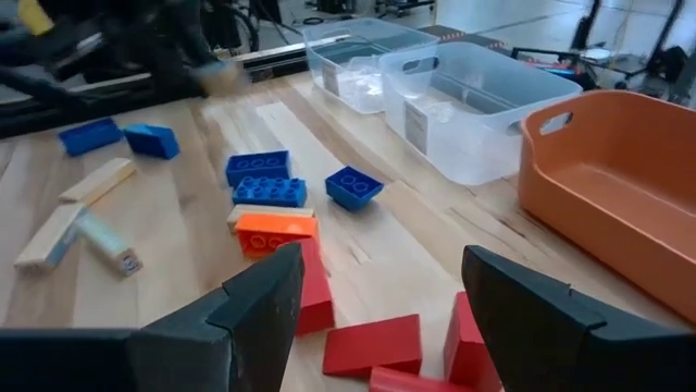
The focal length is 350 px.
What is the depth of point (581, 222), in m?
0.27
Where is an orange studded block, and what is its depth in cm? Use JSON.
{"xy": [266, 230], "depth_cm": 27.9}
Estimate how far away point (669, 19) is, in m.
2.52
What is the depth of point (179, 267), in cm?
29.3
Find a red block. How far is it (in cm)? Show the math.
Location: (381, 343)
Endpoints: (324, 351), (420, 343)
Size in the image = √((420 - 324)² + (351 - 343)²) = 96 px
Real size ≈ 6.3 cm
Depth = focal length · real size / size in the image = 350 · 6.3 / 96 = 23.0 cm
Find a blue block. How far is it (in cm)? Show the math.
Location: (353, 186)
Endpoints: (336, 202), (363, 174)
Size in the image = √((363 - 336)² + (202 - 174)²) = 39 px
Real size ≈ 3.9 cm
Depth = focal length · real size / size in the image = 350 · 3.9 / 39 = 35.0 cm
